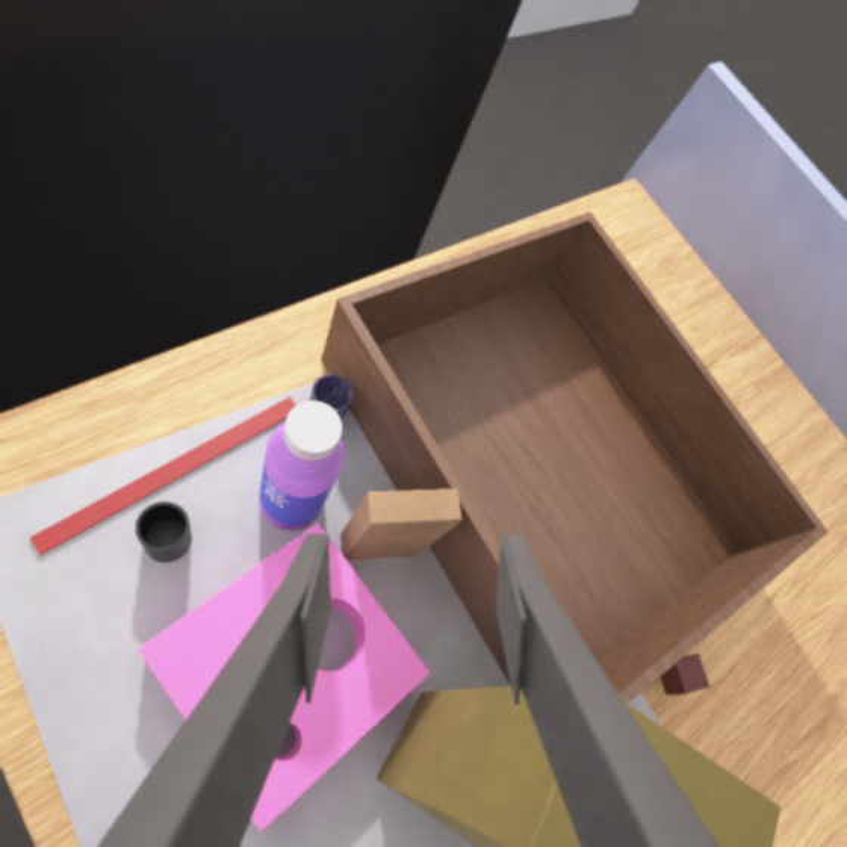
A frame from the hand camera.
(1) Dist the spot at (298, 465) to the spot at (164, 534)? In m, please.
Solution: 0.137 m
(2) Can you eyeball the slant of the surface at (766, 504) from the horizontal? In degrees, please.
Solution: 90 degrees
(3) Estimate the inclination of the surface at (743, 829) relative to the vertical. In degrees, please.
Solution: 90 degrees
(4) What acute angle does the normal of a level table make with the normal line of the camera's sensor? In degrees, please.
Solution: 29 degrees
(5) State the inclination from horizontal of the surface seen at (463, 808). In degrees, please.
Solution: 90 degrees
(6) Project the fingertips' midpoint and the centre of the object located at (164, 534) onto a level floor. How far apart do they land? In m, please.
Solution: 0.117 m
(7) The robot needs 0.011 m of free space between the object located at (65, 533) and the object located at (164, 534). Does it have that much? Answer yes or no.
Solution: yes
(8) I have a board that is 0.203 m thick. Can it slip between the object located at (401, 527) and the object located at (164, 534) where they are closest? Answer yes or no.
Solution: no
